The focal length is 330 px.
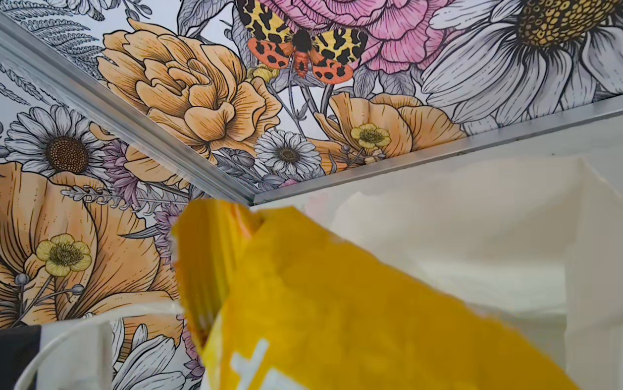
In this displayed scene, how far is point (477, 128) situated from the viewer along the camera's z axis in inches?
18.84

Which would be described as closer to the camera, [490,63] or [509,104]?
[490,63]

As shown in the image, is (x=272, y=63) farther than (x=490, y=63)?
Yes

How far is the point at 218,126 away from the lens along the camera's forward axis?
0.616 meters

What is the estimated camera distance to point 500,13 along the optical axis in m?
0.348

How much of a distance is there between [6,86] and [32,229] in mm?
189

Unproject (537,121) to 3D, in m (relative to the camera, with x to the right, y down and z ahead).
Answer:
(0.303, -0.090, 0.426)

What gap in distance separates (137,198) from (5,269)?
0.647 feet

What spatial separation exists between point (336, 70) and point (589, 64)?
0.297m

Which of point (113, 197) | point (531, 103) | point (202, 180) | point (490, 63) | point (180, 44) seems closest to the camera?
point (490, 63)

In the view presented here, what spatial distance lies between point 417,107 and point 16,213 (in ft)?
1.866

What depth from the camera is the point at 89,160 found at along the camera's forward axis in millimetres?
583

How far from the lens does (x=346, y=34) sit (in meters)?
0.412

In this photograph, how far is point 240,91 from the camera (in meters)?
0.533

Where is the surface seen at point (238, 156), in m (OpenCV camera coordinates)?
(-0.137, -0.065, 0.681)

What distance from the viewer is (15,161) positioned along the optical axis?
1.688ft

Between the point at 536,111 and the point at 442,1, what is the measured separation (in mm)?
200

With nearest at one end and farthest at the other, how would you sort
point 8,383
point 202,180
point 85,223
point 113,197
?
point 8,383 → point 85,223 → point 113,197 → point 202,180

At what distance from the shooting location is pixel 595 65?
0.363m

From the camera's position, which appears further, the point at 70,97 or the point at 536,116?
the point at 70,97

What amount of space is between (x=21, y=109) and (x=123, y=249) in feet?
0.741

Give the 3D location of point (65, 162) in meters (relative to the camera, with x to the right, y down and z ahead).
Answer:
(-0.369, -0.042, 0.558)

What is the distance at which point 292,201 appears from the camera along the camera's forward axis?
26.20 inches
